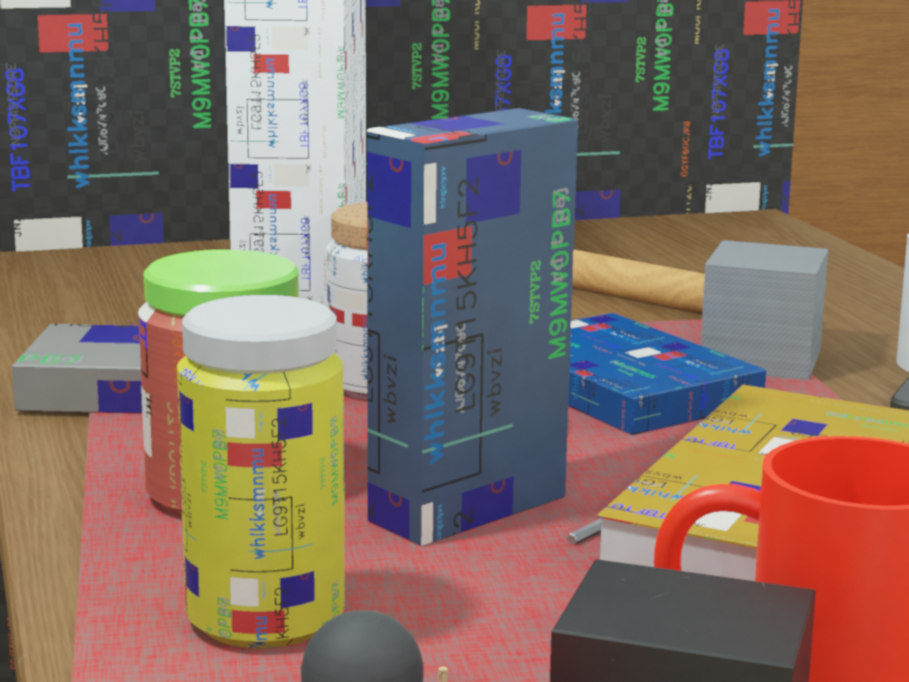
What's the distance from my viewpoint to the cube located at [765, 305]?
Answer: 99.8 cm
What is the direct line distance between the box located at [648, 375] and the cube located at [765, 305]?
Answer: 10.1 cm
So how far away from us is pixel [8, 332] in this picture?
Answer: 108.4 cm
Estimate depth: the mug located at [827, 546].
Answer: 58.7 cm
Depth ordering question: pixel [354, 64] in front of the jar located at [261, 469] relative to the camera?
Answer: no
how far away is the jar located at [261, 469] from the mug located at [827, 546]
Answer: 20.5 cm
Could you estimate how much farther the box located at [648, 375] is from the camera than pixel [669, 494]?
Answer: 19.0 cm
